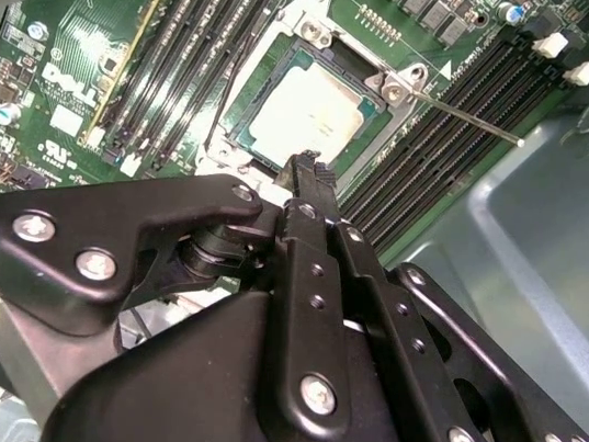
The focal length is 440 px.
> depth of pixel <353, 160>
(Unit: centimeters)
21.8 centimetres
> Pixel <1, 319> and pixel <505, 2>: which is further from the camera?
pixel <505, 2>
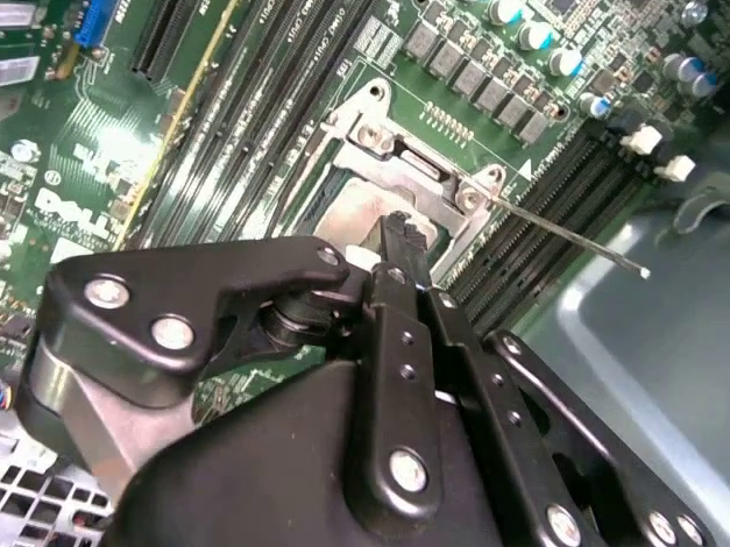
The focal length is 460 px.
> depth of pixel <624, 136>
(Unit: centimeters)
16.4 centimetres
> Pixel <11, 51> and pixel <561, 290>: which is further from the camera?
pixel <561, 290>
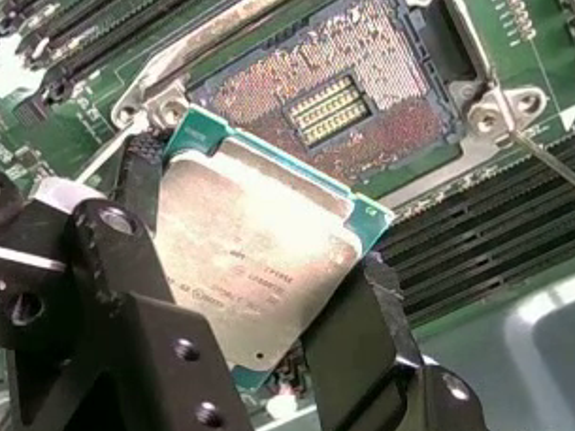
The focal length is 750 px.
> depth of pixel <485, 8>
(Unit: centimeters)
20.0 centimetres
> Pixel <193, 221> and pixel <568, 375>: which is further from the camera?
pixel <568, 375>
